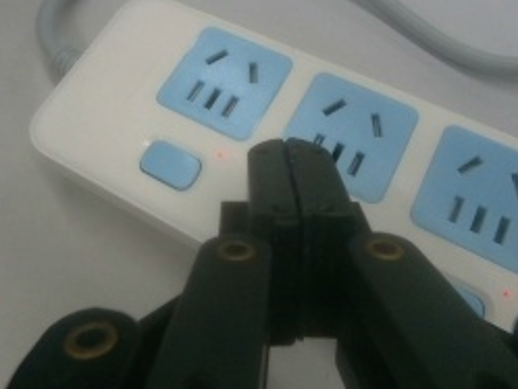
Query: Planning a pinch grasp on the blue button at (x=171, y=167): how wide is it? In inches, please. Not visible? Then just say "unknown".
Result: 0.4 inches
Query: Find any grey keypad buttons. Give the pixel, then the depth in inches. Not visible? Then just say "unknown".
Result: unknown
